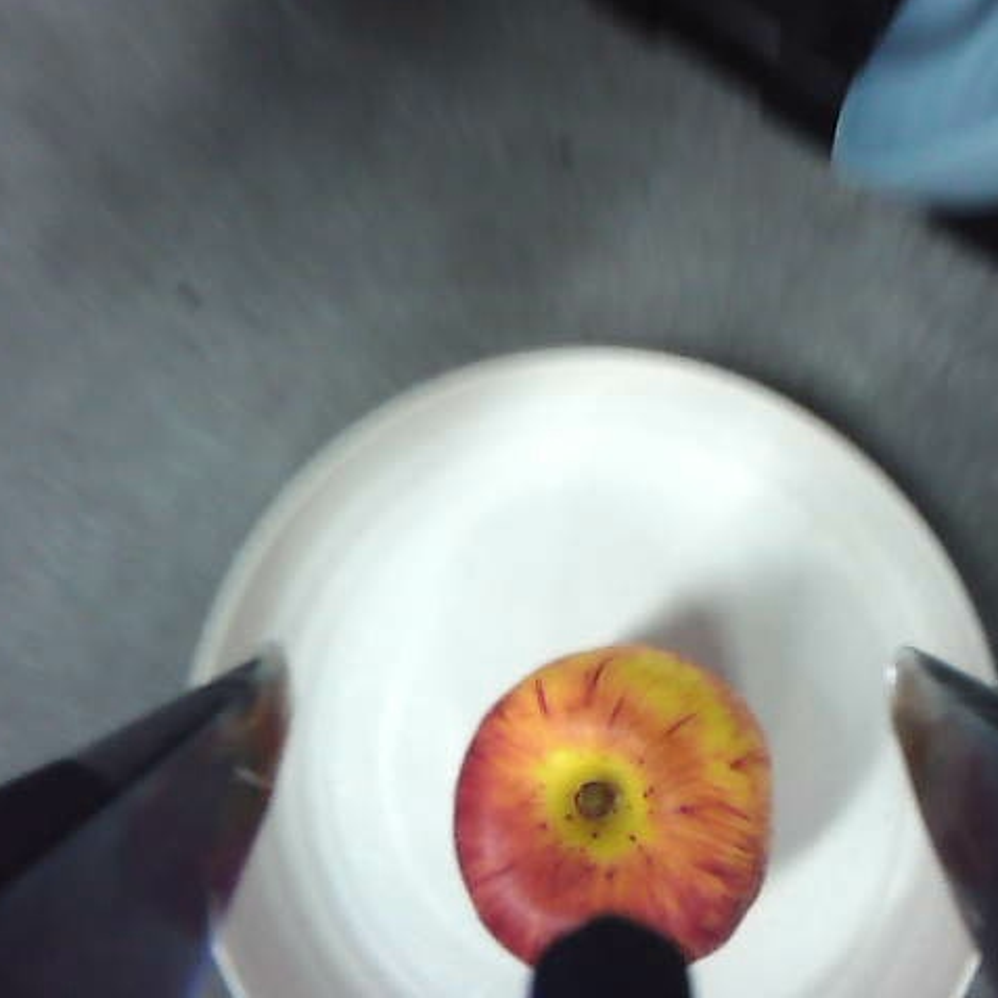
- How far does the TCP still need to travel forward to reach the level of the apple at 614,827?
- 3.3 cm
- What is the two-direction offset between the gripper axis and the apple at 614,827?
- right by 0.4 cm, down by 5.5 cm
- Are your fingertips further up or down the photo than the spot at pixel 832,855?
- up
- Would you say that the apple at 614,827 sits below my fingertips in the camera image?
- yes
